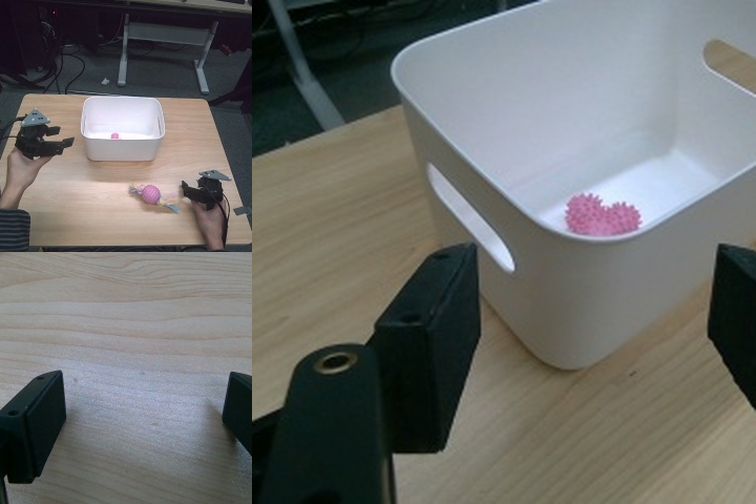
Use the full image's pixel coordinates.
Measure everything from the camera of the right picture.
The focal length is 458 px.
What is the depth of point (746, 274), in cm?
8.7
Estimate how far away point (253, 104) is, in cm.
147.6
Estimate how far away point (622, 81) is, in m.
0.40
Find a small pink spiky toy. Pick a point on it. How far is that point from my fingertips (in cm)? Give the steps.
Where the fingertips would meet: pixel (591, 283), depth ≈ 11.4 cm
Small pink spiky toy: pixel (603, 215), depth ≈ 33.8 cm
Forward = object depth - fingertip depth = 33.8 - 11.4 = 22.4 cm
Right of the fingertips ≈ 2.8 cm
Down from the fingertips ≈ -3.5 cm
Distance = √(forward² + right² + down²) = √(22.4² + 2.8² + (-3.5)²) = 22.8 cm
